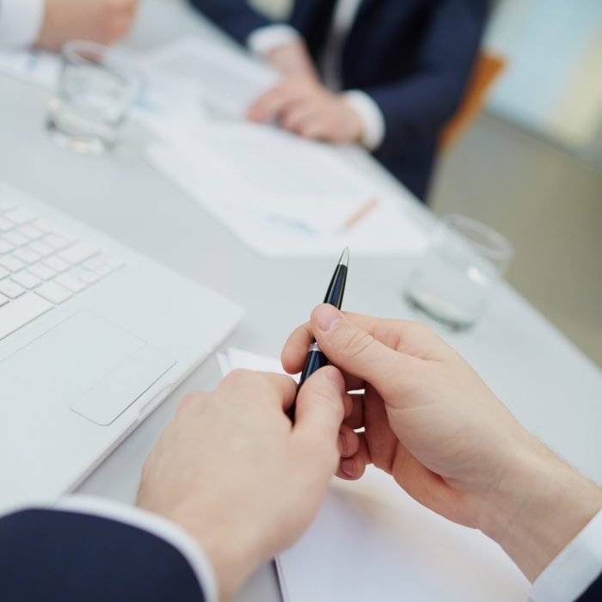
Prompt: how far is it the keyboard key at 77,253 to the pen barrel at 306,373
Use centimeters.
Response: Approximately 17.6 cm.

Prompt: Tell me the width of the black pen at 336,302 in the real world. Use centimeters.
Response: Approximately 1.0 cm.

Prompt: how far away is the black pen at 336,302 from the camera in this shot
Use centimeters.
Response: Approximately 53.7 cm.

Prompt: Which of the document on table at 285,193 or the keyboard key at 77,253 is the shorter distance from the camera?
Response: The keyboard key.

